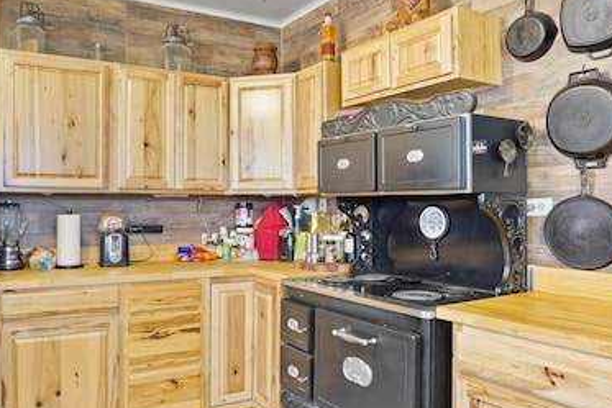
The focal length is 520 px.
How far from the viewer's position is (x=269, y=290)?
284cm

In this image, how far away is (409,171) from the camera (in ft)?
7.53

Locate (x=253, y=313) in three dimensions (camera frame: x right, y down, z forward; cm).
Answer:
(-32, 64, 298)

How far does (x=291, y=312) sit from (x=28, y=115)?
68.8 inches

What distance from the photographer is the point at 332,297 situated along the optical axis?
2.38 meters

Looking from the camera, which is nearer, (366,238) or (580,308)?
(580,308)

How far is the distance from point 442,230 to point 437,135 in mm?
555

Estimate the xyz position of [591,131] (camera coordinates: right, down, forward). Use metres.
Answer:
(1.04, -0.26, 2.09)

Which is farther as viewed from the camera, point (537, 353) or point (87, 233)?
point (87, 233)

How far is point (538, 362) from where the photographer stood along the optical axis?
5.18 feet

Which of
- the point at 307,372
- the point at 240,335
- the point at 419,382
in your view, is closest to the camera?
the point at 419,382

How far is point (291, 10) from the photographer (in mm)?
3732

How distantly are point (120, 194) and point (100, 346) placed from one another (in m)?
0.94

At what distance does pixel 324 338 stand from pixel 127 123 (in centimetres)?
165

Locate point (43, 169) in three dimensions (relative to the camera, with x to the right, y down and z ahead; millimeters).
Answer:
(-1440, -190, 2672)

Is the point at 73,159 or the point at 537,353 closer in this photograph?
the point at 537,353

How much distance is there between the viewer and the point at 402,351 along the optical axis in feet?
6.50

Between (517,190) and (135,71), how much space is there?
2104mm

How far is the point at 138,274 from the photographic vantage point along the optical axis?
2659 millimetres

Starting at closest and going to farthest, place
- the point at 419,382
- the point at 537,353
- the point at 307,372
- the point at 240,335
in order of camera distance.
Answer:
the point at 537,353
the point at 419,382
the point at 307,372
the point at 240,335

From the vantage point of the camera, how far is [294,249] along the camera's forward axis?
3.35 metres

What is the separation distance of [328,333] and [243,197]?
1572 millimetres

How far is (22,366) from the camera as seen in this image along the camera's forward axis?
2315mm
